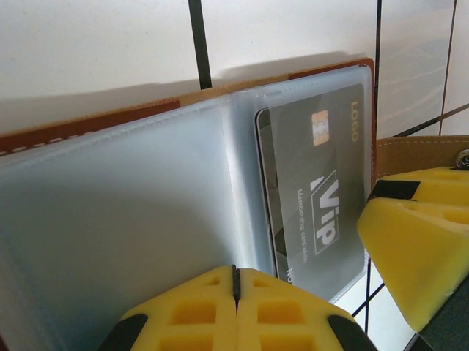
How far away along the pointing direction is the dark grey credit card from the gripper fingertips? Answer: 0.9 in
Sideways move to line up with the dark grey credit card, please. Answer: 1.0 in to the right
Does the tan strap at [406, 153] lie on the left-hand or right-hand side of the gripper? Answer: Right
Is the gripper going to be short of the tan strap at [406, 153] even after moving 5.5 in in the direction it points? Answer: No
